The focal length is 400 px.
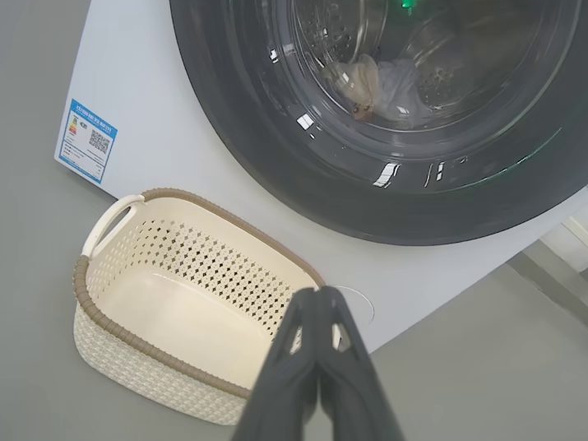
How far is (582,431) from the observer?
3.019 ft

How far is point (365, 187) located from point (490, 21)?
8.53 inches

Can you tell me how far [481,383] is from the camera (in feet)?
2.701

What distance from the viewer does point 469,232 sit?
0.440 meters

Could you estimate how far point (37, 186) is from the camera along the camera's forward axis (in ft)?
1.902

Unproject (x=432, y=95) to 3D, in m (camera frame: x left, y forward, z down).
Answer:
(-0.169, 0.473, -0.152)

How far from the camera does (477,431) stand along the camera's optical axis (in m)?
0.717

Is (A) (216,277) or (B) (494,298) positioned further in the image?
(B) (494,298)

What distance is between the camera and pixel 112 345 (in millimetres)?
372

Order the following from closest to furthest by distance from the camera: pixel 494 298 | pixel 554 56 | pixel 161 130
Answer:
pixel 554 56
pixel 161 130
pixel 494 298

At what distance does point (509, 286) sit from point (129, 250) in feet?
3.825

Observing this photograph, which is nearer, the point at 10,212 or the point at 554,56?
the point at 554,56

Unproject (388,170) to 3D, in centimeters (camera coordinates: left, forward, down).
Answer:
(-11.2, 46.3, -5.8)

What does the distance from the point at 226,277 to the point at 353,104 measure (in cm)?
30.0

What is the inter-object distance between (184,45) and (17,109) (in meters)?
0.386

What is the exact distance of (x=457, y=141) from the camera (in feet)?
1.450

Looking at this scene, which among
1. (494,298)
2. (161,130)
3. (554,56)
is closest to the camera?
(554,56)

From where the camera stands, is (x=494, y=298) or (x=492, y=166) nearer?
(x=492, y=166)

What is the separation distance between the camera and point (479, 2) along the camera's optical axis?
1.300 feet

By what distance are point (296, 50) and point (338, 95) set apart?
0.279 feet

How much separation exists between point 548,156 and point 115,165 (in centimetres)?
53.5

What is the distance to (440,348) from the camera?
823 millimetres

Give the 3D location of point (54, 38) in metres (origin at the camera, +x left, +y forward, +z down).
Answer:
(0.454, 0.790, -0.347)
